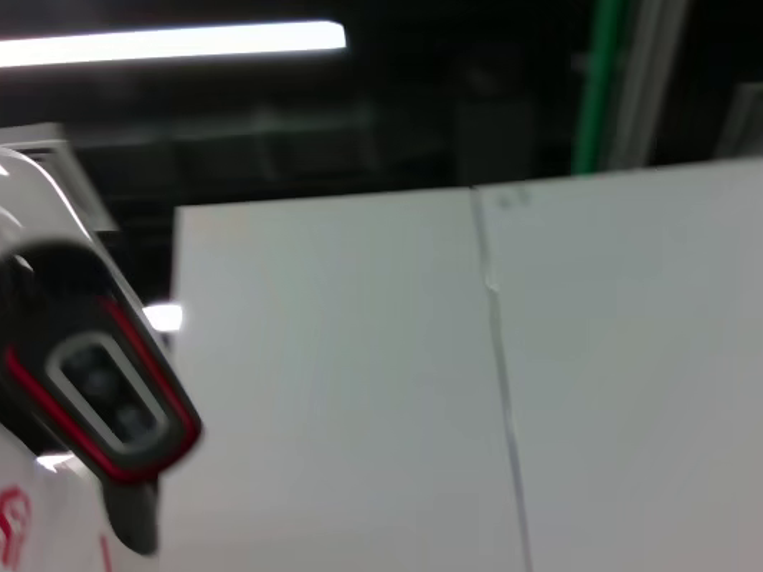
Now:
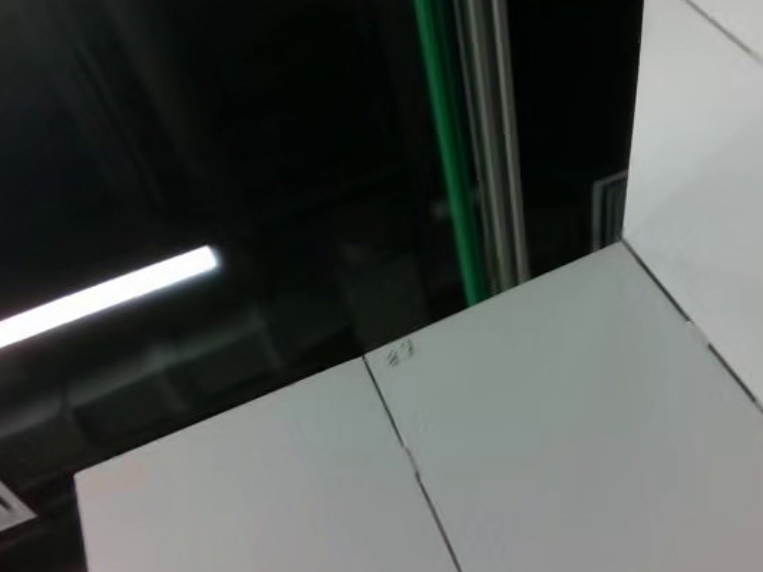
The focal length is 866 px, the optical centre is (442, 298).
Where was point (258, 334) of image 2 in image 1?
[363, 130]
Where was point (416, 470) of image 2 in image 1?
[493, 314]
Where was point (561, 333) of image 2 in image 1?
[676, 231]
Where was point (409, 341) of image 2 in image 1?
[525, 191]
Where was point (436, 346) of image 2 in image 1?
[549, 203]
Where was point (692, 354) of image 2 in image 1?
out of view
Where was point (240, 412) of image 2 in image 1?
[344, 203]
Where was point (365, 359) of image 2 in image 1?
[474, 192]
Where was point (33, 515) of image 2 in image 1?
[111, 227]
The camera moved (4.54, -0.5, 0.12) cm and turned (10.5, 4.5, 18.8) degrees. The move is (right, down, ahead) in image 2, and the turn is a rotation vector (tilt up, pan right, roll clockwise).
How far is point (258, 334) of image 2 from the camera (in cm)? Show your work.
Same point in image 1: (363, 130)
Lens distortion: small
With the camera's turn undone = (363, 130) rotated by (-10.5, -4.5, -18.8) degrees = (272, 332)
Shift in x = 272 − 258 = 14 px
Pixels from centre = 272 − 442 = -170 px
Depth = (focal length × move right − pixels from centre × move ahead) ÷ shift = (866 × 4.54 − (-170) × 0.12) ÷ 14 = (3931.64 − (-20.4)) ÷ 14 = 3952.04 ÷ 14 = 282.3 cm
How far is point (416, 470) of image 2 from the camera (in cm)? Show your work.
Same point in image 1: (493, 314)
Lens distortion: small
With the camera's turn undone = (493, 314) rotated by (-10.5, -4.5, -18.8) degrees = (455, 466)
Shift in x = 455 − 416 = 39 px
Pixels from centre = 455 − 442 = 13 px
Depth = (focal length × move right − pixels from centre × move ahead) ÷ shift = (866 × 4.54 − 13 × 0.12) ÷ 39 = (3931.64 − 1.56) ÷ 39 = 3930.08 ÷ 39 = 100.8 cm
